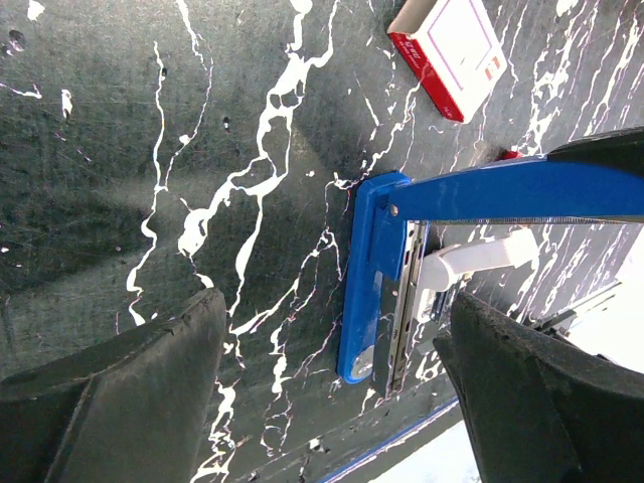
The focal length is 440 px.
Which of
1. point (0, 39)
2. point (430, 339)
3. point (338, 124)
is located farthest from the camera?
point (430, 339)

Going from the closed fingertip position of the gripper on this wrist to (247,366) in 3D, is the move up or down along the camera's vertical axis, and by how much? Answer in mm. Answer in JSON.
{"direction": "down", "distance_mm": 48}

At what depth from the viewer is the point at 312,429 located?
31.2 cm

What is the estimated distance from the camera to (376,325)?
0.861 feet

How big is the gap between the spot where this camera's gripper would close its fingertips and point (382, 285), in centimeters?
9.8

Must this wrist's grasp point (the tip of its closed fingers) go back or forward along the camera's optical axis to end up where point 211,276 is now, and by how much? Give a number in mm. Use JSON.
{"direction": "forward", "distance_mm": 42}

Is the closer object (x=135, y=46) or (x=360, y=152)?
(x=135, y=46)

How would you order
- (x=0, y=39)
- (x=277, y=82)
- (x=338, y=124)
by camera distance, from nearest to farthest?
(x=0, y=39), (x=277, y=82), (x=338, y=124)

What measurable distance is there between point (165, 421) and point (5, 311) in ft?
0.279

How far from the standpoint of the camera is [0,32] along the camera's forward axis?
11.4cm

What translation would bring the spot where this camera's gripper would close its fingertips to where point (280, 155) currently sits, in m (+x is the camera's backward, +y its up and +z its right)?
(-0.034, 0.055, -0.022)

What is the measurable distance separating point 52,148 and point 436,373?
1.214ft

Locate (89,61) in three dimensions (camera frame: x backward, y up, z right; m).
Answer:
(-0.128, 0.052, -0.067)

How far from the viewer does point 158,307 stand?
7.17 inches

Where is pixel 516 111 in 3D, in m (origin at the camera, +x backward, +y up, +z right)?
(-0.278, 0.085, 0.127)

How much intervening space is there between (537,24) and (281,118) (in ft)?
0.589

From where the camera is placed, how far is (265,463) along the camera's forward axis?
11.54 inches

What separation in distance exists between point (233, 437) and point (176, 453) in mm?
165

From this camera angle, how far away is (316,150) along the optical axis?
19.3 cm

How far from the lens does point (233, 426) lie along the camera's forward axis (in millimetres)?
253

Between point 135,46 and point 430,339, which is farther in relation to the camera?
point 430,339

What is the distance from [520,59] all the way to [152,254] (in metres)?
0.232

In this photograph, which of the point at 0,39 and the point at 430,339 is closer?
the point at 0,39

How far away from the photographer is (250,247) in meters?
0.197

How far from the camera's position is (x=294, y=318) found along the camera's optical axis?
23.9 cm

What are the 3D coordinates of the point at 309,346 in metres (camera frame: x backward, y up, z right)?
(-0.261, -0.063, -0.007)

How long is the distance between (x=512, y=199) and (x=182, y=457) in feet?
0.441
